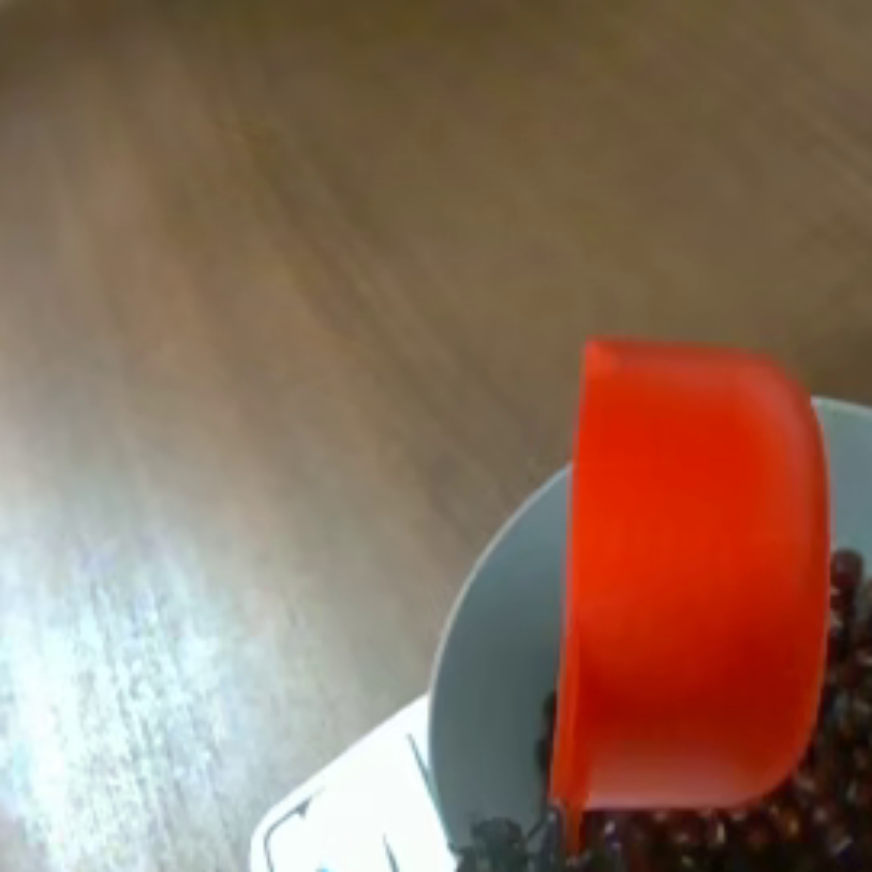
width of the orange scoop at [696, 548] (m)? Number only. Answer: 0.025
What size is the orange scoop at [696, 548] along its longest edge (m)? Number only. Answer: 0.048
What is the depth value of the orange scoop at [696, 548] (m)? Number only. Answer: 0.098
